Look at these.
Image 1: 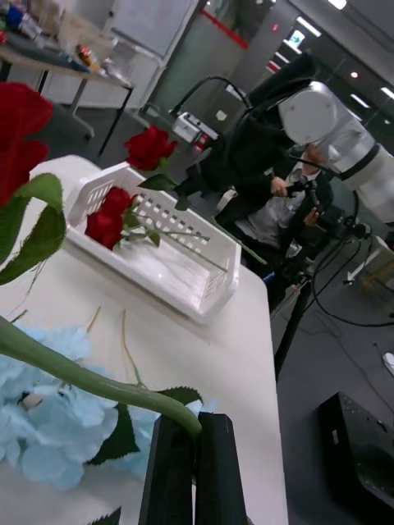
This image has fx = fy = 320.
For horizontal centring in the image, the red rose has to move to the right.
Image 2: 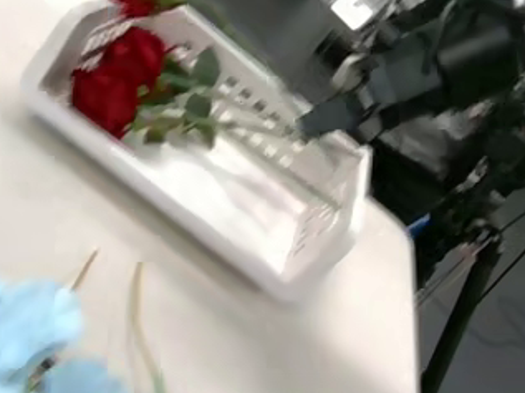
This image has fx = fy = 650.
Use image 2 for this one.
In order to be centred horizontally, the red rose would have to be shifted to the right.
